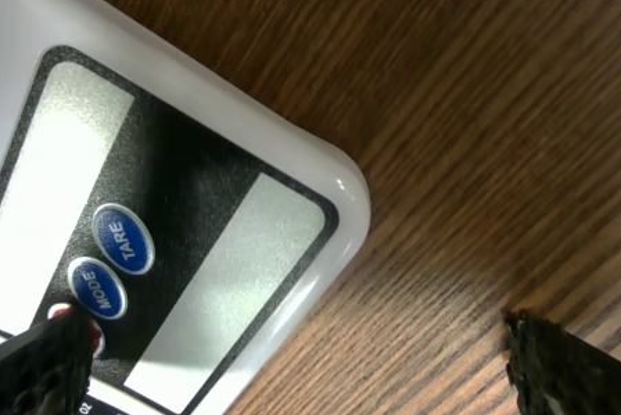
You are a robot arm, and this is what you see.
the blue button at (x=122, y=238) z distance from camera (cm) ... 8.5
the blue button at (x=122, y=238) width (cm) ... 1.5
